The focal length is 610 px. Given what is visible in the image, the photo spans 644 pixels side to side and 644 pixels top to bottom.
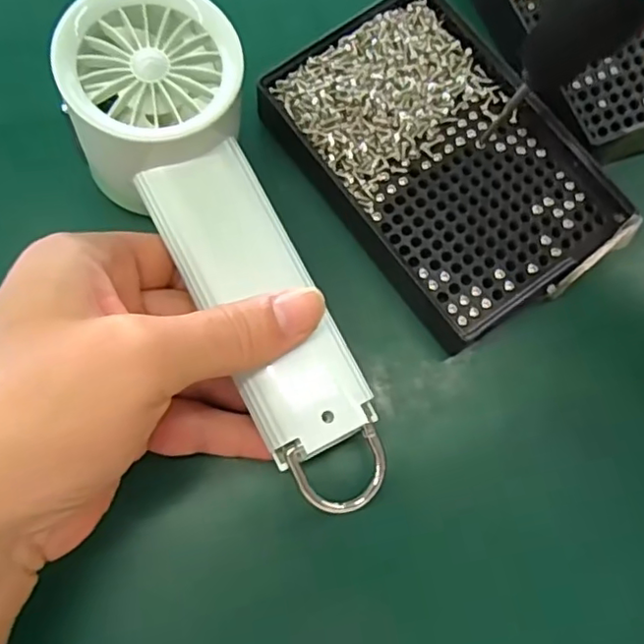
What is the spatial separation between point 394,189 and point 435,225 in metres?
0.022

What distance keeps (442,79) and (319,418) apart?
0.154 meters

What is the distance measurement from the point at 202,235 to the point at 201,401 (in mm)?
63

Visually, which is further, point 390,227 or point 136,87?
point 390,227

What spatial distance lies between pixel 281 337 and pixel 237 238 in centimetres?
4.4

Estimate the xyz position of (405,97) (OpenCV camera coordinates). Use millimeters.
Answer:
(34, -92, 254)

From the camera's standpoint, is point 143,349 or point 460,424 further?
point 460,424

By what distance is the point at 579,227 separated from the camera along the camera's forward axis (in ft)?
0.819

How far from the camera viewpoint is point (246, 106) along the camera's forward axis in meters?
0.270

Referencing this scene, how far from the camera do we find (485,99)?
0.854ft

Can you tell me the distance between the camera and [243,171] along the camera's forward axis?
22.1cm

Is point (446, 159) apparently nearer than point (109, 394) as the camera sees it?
No

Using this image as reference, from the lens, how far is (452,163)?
0.255m

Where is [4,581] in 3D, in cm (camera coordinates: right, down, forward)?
(-9.0, 7.4, 16.8)

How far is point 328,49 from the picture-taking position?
10.10 inches

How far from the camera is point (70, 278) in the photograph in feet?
0.562

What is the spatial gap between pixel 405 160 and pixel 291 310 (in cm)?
9.5

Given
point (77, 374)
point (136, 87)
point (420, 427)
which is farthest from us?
point (420, 427)

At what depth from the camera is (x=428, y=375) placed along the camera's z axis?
0.246 m

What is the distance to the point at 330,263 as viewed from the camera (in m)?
0.259

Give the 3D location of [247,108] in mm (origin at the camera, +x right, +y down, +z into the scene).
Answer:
(-33, -94, 270)

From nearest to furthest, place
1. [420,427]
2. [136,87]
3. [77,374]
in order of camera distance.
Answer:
[77,374], [136,87], [420,427]

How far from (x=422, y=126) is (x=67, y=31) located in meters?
0.137
